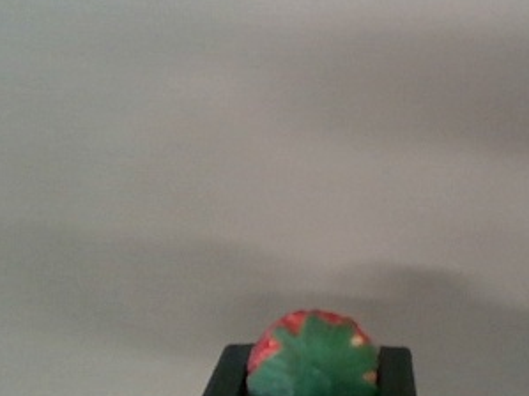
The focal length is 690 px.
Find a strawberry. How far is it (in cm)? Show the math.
Location: (312, 366)
Edge pixels: (246, 389), (375, 389)
Size in pixels = 375 - 246 = 129 px
True size: about 2.5 cm
Depth = focal length * true size / size in pixels = 690 * 2.5 / 129 = 13.4 cm
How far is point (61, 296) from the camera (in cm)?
20.3
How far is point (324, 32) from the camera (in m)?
0.172
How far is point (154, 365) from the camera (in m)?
0.207
